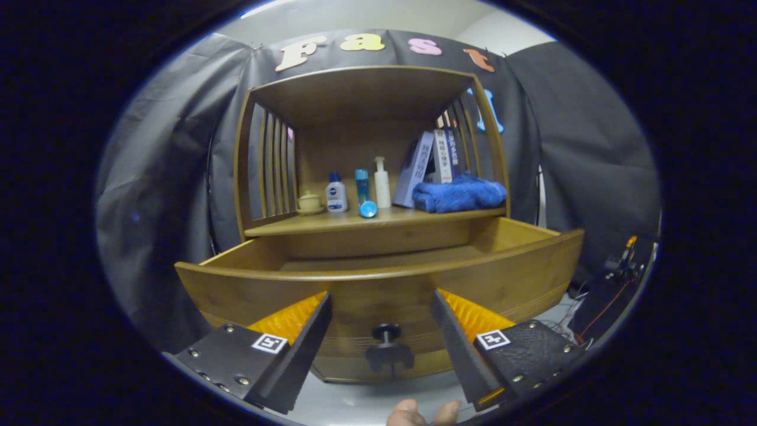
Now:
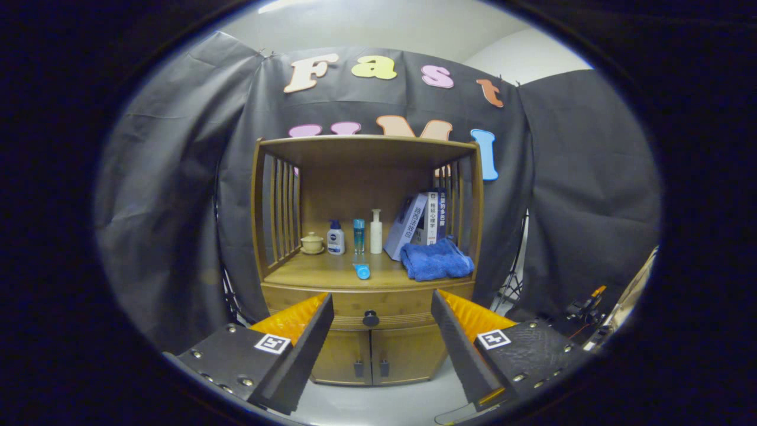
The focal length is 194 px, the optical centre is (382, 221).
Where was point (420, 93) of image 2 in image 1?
[410, 59]
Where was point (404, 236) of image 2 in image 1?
[414, 177]
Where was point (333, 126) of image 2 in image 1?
hidden
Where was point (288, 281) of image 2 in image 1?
[279, 230]
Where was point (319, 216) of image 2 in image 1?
[317, 178]
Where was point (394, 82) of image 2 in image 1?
[383, 52]
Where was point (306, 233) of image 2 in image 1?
[302, 194]
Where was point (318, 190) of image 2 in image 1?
[314, 149]
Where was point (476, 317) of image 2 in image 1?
on the gripper
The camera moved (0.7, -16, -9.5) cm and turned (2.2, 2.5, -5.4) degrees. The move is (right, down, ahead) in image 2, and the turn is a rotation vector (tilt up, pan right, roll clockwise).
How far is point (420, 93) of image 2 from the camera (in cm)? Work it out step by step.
Same point in image 1: (410, 59)
Lens distortion: too large to triangulate
Estimated depth ≈ 76.2 cm
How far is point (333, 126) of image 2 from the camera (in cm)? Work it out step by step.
Same point in image 1: hidden, so can't triangulate
Estimated depth ≈ 72.2 cm
